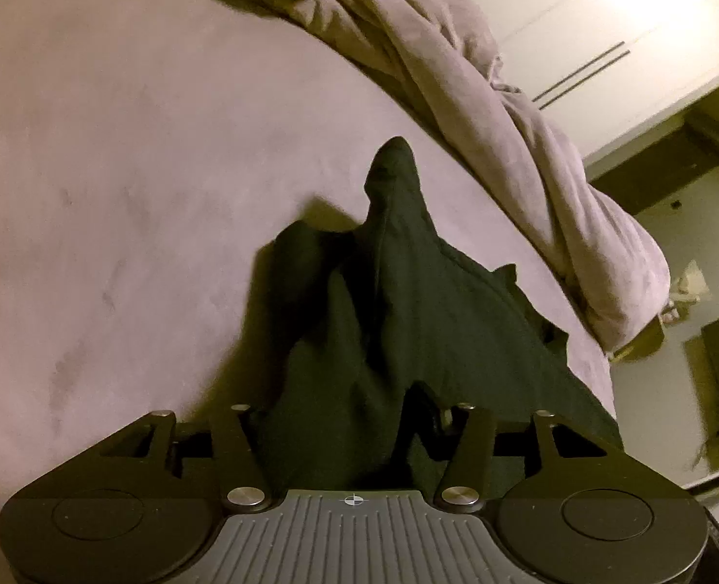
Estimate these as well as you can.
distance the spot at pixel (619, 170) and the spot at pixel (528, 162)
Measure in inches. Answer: approx. 131.2 in
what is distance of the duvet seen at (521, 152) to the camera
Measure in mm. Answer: approx. 558 mm
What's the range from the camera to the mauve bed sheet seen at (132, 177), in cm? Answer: approx. 18.1 cm
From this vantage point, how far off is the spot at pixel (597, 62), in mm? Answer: approx. 1322 mm
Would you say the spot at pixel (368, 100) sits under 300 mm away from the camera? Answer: no
